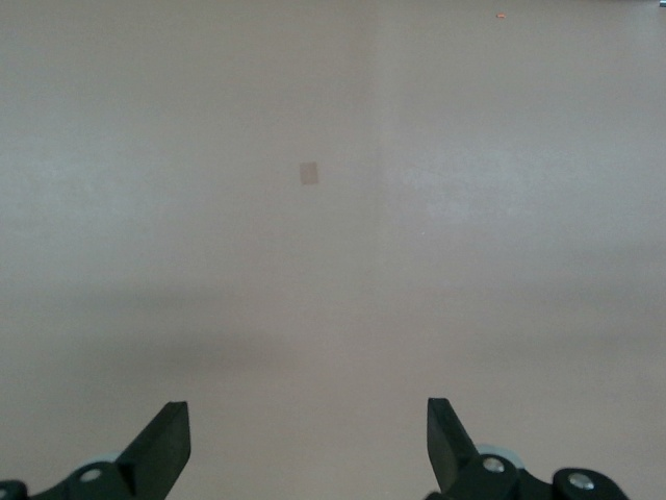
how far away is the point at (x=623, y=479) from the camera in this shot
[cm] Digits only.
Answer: 60.6
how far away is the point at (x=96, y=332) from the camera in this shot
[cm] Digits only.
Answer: 55.0
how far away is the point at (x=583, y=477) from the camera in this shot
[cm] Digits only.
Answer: 9.4
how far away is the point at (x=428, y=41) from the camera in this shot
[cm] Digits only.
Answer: 54.4
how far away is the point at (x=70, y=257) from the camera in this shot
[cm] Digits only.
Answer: 54.1
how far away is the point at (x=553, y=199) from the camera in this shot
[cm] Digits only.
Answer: 56.9
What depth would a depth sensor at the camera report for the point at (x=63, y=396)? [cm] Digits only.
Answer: 55.4
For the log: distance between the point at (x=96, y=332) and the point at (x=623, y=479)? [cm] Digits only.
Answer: 80.1
